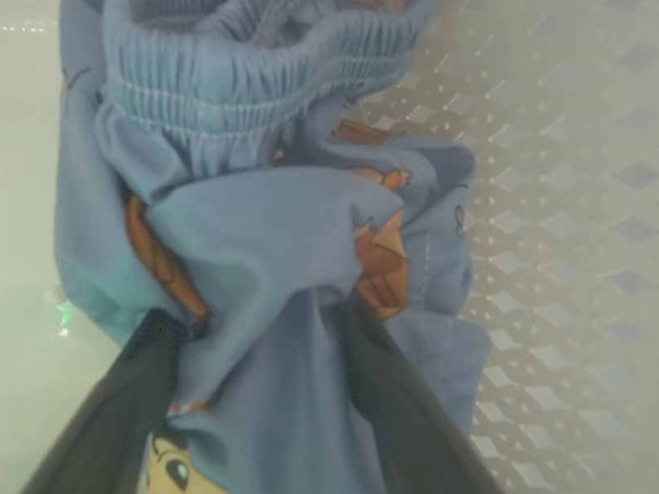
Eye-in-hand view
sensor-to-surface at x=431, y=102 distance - 18.8 centimeters
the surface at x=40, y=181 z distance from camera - 11.6 centimeters
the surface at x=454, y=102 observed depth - 19.5 centimeters
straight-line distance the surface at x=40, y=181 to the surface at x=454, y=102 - 17.4 centimeters
